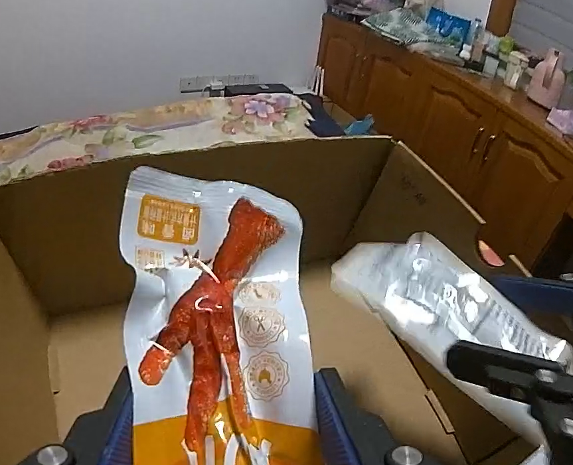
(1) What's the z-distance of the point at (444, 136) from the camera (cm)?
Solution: approximately 150 cm
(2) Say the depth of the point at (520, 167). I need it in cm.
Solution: approximately 121 cm
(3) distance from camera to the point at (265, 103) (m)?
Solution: approximately 1.33 m
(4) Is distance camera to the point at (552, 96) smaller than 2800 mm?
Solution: yep
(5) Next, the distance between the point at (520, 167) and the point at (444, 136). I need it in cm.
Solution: approximately 37 cm
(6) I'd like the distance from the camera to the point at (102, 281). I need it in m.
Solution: approximately 0.28 m
